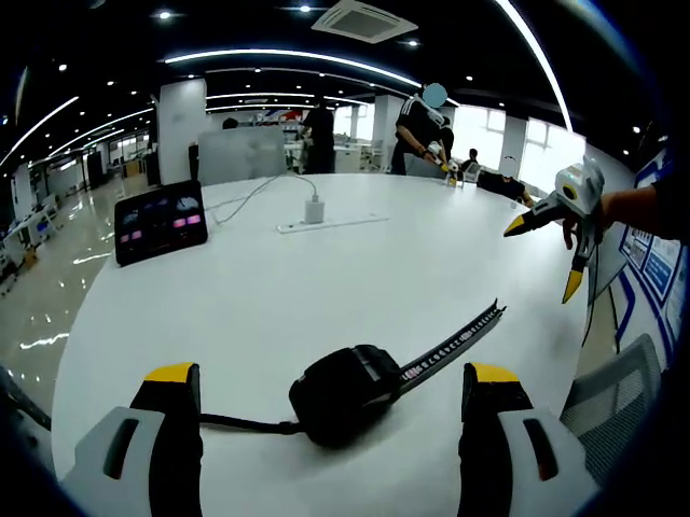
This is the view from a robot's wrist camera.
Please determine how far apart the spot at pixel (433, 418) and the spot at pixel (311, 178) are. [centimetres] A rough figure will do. 101 cm
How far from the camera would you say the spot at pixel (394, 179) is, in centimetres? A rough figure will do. 118 cm
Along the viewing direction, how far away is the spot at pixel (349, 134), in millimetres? 5476 mm
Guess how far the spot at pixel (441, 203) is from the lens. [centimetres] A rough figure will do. 86 cm
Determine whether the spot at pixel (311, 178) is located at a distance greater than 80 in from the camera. no
